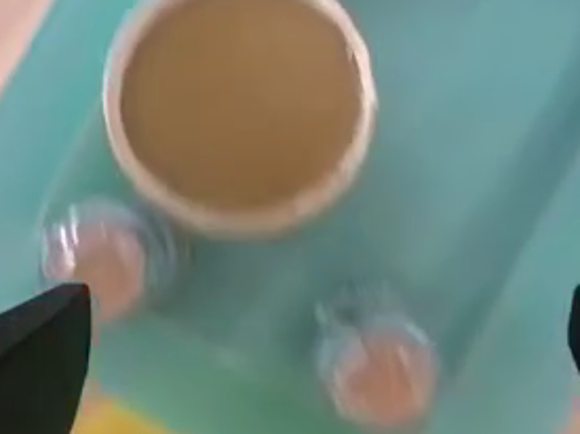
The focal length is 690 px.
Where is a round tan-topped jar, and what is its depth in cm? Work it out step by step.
Pixel: (241, 95)
Endpoints: (104, 100), (376, 100)
Span in pixels = 376 - 104 = 272 px
Physical span: about 5.8 cm
Distance from the camera = focal length * physical span / span in pixels = 690 * 5.8 / 272 = 14.7 cm
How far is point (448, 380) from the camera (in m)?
0.261
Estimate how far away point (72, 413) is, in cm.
9.9
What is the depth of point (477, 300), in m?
0.260
